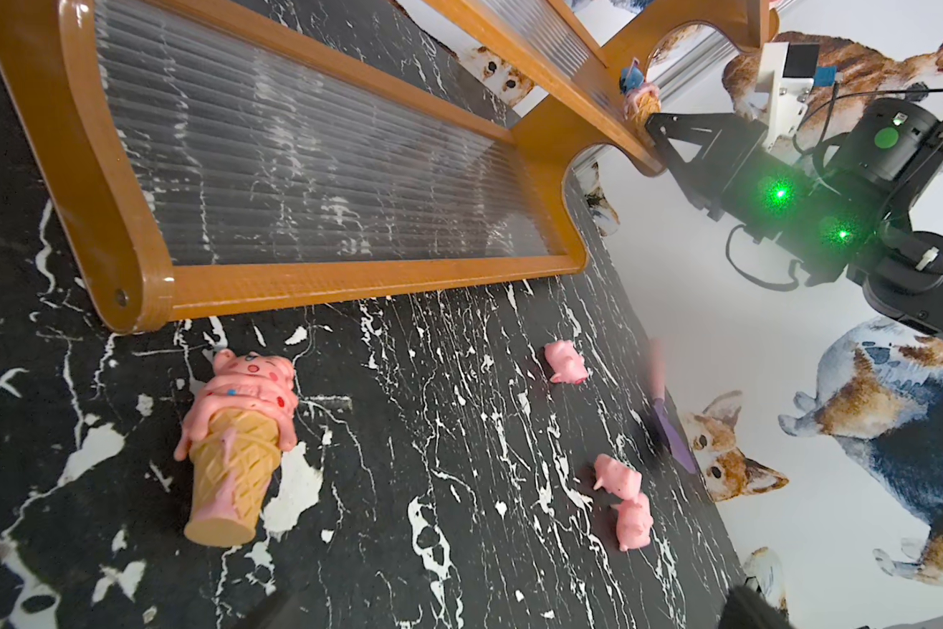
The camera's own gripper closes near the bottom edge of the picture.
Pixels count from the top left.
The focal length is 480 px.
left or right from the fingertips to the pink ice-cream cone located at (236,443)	left
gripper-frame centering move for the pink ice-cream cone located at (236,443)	left by 100 mm and down by 20 mm
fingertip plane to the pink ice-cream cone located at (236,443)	76 mm
